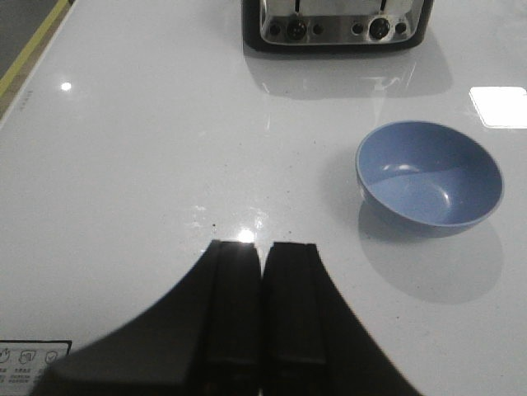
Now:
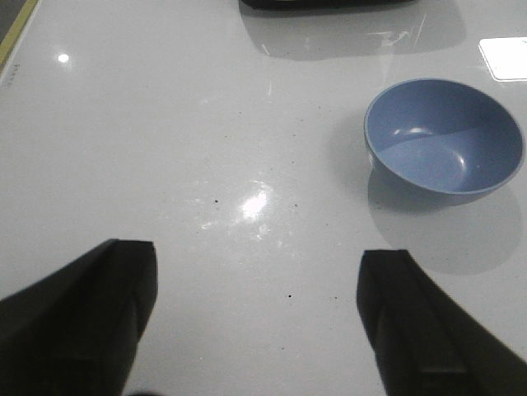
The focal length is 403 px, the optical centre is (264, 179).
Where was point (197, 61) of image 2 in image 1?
[201, 95]
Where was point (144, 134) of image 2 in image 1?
[148, 159]
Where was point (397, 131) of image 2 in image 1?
[386, 167]
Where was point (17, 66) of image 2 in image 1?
[30, 92]
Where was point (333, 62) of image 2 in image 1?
[328, 102]
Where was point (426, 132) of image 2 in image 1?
[413, 169]
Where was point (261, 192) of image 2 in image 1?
[257, 218]
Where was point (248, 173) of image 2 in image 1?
[245, 200]
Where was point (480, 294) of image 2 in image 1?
[463, 323]
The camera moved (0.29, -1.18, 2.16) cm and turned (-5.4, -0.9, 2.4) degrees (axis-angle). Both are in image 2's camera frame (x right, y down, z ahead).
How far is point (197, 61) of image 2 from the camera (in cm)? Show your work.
In image 1: (201, 95)
Lens distortion: small
Corrected for the turn = (201, 95) rotated by (5.4, 0.9, -2.4) degrees = (202, 57)
Parallax in x = 202 - 197 = 5 px, too small to triangulate
Depth by eye ≈ 52.1 cm
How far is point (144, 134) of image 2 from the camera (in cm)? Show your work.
In image 1: (148, 159)
Lens distortion: small
Corrected for the turn = (148, 159) rotated by (5.4, 0.9, -2.4) degrees = (152, 126)
Parallax in x = 152 - 144 = 8 px, too small to triangulate
Depth by eye ≈ 45.3 cm
